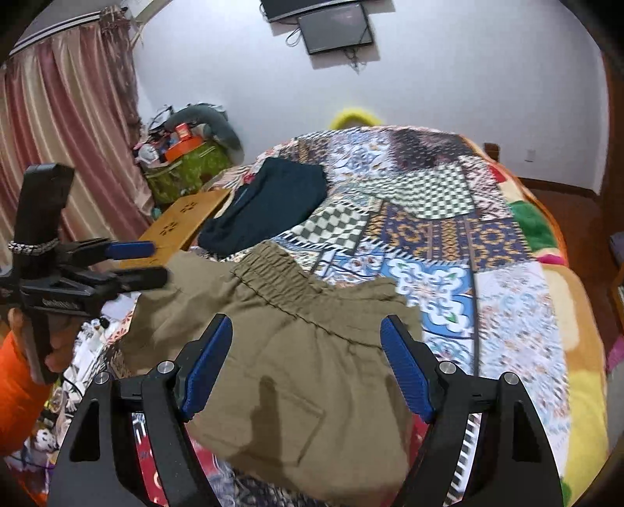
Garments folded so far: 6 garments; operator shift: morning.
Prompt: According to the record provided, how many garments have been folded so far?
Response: 6 garments

Prompt: Which of the two, the spot at pixel (474, 348) or the spot at pixel (305, 231), is further from the camera?
Response: spot at pixel (305, 231)

Prompt: Is the point @ (280, 284) nearer the camera than the wooden board @ (183, 222), or is it the reverse?
Response: point @ (280, 284)

Prompt: How far does the spot at pixel (187, 204) lie from the point of view of this shot (centimetres)? Number only.
Response: 89.5

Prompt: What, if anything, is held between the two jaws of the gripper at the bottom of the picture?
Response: Nothing; the jaws are open

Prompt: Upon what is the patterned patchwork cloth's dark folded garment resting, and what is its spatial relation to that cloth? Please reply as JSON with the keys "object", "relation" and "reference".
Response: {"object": "dark folded garment", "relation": "on", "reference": "patchwork cloth"}

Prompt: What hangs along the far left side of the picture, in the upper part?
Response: A striped curtain

